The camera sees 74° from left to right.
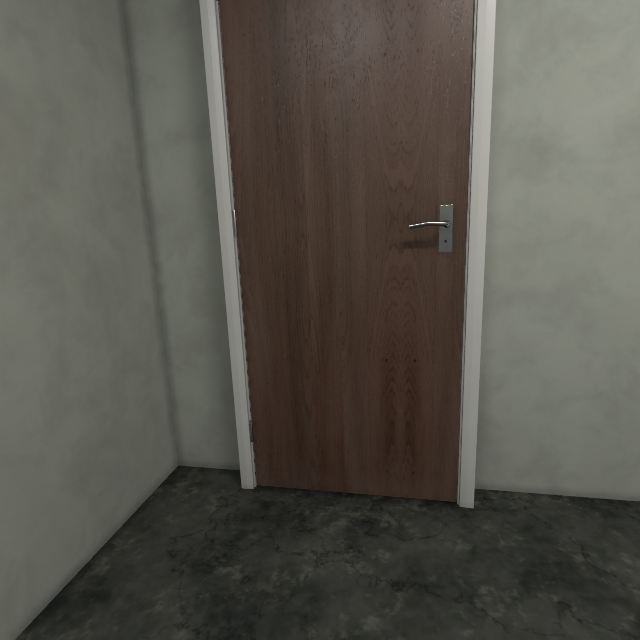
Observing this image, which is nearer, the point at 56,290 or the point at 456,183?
the point at 56,290

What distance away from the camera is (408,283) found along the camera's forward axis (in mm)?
1432

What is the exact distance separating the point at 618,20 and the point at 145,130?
1.59 metres

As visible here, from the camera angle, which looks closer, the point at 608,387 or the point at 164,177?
the point at 608,387

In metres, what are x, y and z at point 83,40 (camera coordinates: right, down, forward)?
(-0.747, -0.883, 1.335)

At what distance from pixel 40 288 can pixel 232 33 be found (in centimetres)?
99.2

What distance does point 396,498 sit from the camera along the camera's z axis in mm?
1620

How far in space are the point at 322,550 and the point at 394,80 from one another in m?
1.51

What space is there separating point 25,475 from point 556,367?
1.69m

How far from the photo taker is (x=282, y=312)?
1.54 metres

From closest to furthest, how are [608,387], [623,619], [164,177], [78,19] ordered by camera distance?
[623,619] < [78,19] < [608,387] < [164,177]

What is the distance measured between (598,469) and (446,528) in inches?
24.41

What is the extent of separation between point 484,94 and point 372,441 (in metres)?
1.21

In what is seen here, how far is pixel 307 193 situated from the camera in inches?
56.35

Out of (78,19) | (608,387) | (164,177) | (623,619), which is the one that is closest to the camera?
(623,619)

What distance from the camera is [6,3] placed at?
107.7 centimetres

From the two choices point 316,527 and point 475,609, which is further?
point 316,527

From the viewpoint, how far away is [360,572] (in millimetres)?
1280

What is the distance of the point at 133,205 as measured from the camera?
1.58 meters

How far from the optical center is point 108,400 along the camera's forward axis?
145.6cm

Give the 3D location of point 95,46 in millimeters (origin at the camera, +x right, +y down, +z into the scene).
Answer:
(-736, -897, 1387)

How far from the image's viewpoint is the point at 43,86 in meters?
1.19

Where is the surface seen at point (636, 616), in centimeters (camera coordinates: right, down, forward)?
(82.7, 77.5, 110.5)
